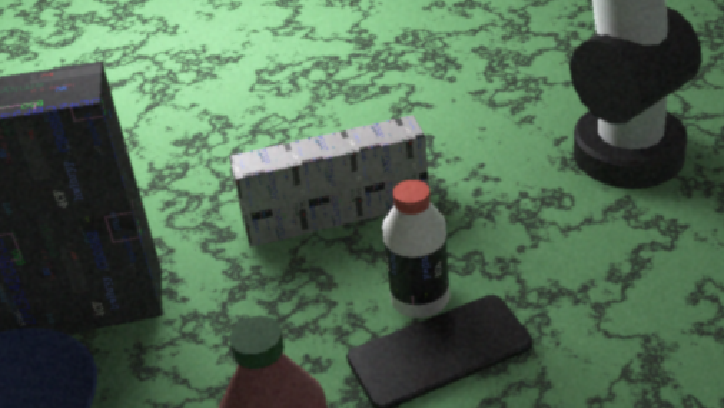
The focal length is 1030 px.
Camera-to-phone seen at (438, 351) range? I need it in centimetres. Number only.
86.5
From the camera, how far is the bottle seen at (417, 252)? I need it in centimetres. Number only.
86.2
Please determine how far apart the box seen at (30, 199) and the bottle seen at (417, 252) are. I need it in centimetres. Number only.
31.2
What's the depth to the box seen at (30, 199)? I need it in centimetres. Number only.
84.4
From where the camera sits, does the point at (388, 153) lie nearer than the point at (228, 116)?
Yes.
